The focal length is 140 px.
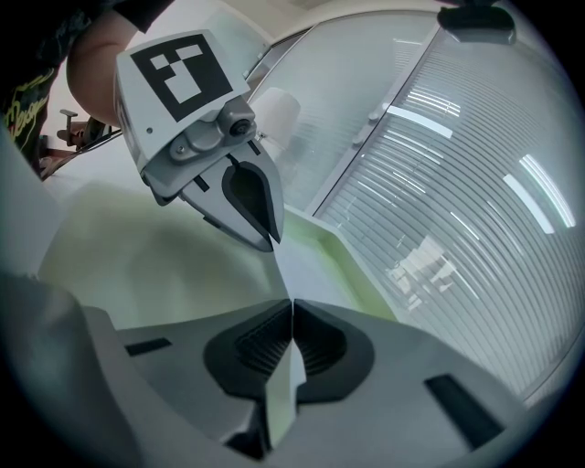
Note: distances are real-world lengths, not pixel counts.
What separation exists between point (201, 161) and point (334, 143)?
437 millimetres

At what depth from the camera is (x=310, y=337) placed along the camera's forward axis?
79 millimetres

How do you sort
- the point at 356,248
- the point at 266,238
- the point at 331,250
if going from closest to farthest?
the point at 266,238
the point at 331,250
the point at 356,248

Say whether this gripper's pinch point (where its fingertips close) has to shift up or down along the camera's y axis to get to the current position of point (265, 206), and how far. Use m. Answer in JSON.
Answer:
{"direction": "up", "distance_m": 0.081}

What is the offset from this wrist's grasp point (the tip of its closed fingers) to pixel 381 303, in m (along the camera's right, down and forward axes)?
(0.166, 0.073, 0.097)

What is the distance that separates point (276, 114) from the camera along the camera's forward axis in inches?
13.39

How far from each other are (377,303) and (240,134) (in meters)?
0.308

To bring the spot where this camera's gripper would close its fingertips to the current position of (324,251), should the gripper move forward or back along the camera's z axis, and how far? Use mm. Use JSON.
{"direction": "forward", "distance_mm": 216}

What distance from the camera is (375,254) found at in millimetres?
336

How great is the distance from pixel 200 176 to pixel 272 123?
0.391 m

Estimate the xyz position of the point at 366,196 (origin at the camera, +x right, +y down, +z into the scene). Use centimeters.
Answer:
(21.0, -10.0, 35.0)

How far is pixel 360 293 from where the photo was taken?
0.823 ft

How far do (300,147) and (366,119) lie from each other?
0.828 ft

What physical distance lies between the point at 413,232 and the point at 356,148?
0.273 metres

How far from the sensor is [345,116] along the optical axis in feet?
1.186

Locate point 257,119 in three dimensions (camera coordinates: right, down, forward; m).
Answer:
(-0.101, -0.334, 0.332)

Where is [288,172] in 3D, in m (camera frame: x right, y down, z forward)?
(-0.013, -0.234, 0.506)

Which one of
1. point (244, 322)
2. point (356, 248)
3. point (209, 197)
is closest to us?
point (244, 322)

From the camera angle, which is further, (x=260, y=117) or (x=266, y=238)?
(x=260, y=117)

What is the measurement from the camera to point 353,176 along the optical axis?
14.65 inches

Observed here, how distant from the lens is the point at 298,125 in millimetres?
485

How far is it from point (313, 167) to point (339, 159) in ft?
0.310

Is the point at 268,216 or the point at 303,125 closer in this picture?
the point at 268,216

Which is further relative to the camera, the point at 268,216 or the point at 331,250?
the point at 331,250

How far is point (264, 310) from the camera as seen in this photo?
8.2 centimetres

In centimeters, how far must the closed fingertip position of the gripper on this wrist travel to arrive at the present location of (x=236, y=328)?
5.3

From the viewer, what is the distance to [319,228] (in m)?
0.292
